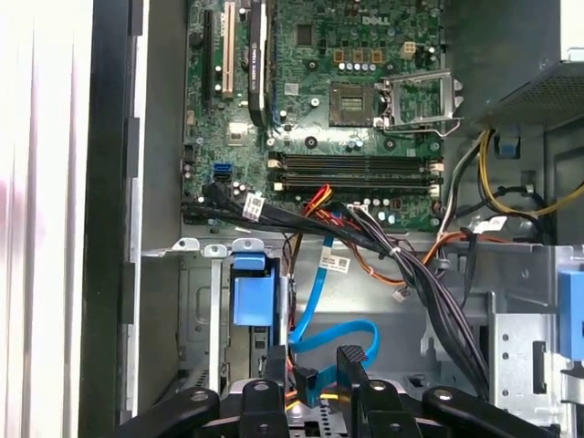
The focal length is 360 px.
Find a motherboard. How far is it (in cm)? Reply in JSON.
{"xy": [313, 93], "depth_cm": 34.7}
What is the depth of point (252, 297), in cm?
20.0
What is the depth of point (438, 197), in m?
0.345
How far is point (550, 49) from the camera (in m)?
0.215
